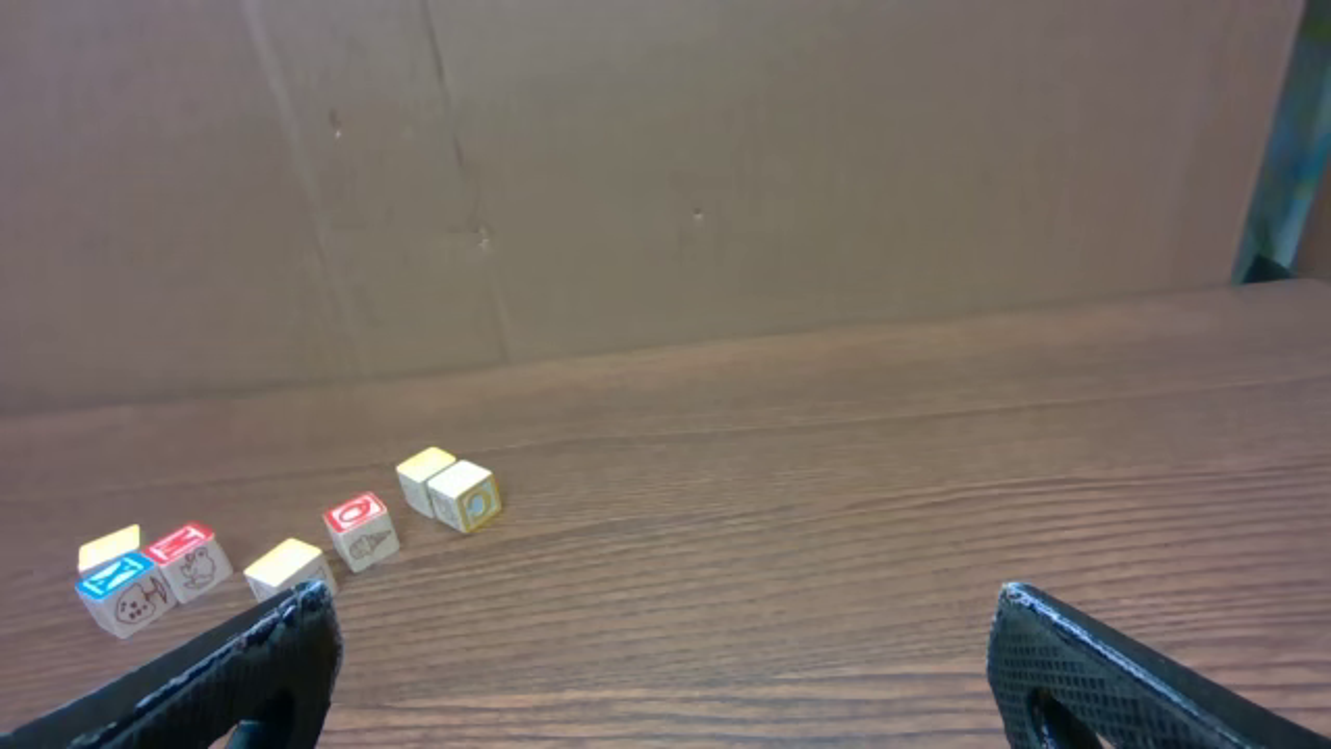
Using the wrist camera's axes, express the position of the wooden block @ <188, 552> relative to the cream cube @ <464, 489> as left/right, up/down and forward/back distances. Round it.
Left: 16 cm, down: 3 cm and back: 2 cm
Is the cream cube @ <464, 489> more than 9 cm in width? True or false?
False
